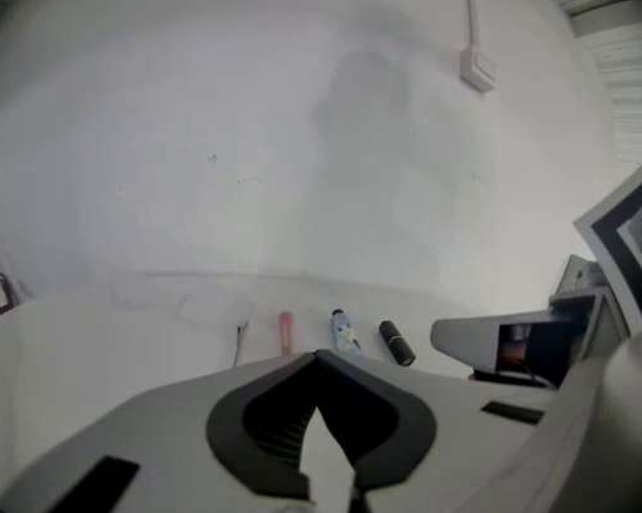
farther from viewpoint the spot at column 327, row 140 vs the spot at column 148, row 307: spot at column 327, row 140
the spot at column 192, row 287 observed depth (centimetres): 27.7
distance camera to the pink tube located at column 287, row 330 (centimetres): 23.8
camera depth of the spot at column 219, row 158 (centimetres): 30.0
depth diff the spot at column 441, row 313 - the spot at column 372, row 326 (centimetres): 9.2
estimated 3D distance, the spot at column 219, row 158 to the spot at column 230, row 260 (centimetres): 19.9
depth at the spot at column 230, row 260 (centimetres): 35.5
straight-line distance the pink tube located at column 287, row 330 to the spot at column 192, row 287 (centimetres): 18.2
